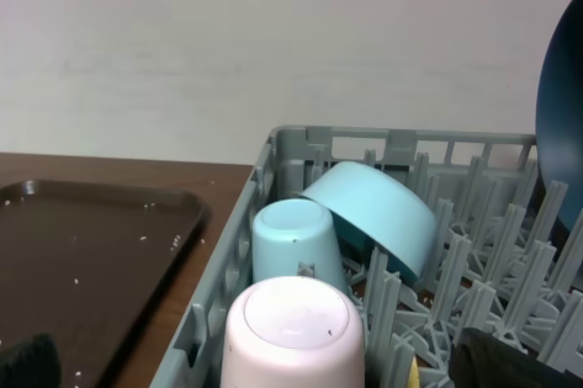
The light-blue bowl near (365, 196) lies ahead of the gripper tips, along the gripper axis, by 20.2 centimeters.
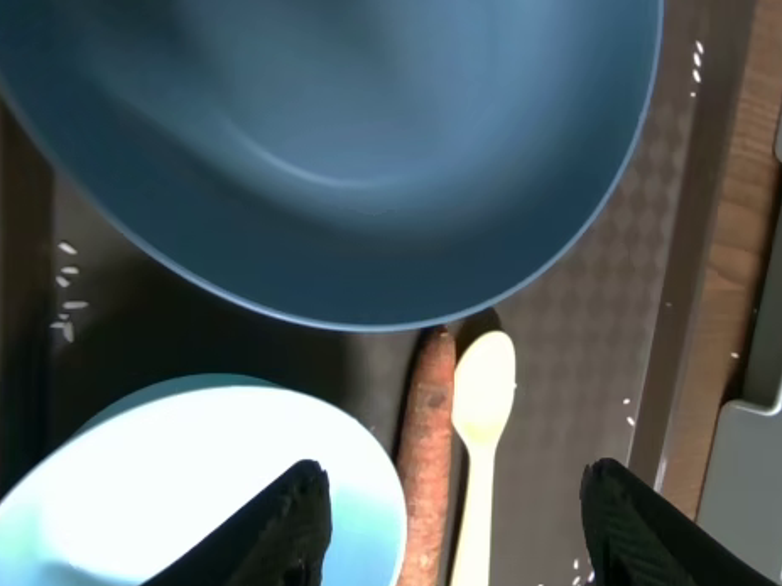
The brown stick lies ahead of the gripper tips, along the gripper axis, by 9.6 centimeters.
